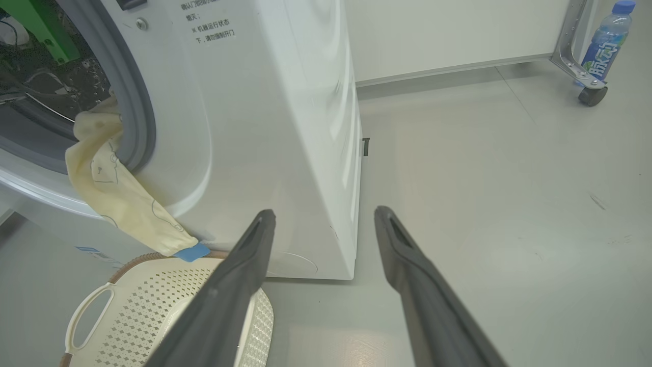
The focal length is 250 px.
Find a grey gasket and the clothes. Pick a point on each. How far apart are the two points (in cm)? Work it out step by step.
Grey gasket: at (137, 107), depth ≈ 23.8 cm
Clothes: at (116, 199), depth ≈ 33.1 cm
Offset across the image ≈ 14.0 cm
Depth offset = 33.1 − 23.8 = 9.3 cm
Distance = √(offset across the image² + depth offset²) = √(14.0² + 9.3²) = 16.8 cm
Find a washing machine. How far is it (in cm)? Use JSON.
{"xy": [286, 127], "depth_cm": 21.4}
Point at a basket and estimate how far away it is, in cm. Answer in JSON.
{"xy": [153, 305], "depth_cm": 48.4}
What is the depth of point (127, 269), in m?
0.439
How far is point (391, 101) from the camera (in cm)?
84.7
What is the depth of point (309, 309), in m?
0.453
